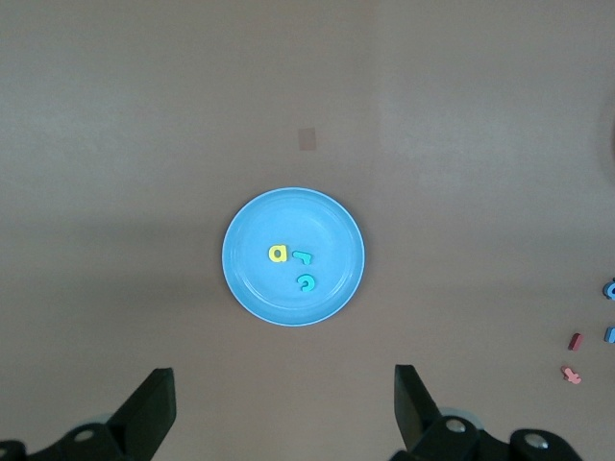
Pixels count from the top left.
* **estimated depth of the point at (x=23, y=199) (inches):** 20.4
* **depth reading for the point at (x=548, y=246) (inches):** 21.9
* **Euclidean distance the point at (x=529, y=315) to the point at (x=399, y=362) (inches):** 8.5
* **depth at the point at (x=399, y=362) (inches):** 22.7
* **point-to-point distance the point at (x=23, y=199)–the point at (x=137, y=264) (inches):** 7.1
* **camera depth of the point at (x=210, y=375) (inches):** 22.4
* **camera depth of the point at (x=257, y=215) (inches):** 20.6
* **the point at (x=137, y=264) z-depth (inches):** 21.2
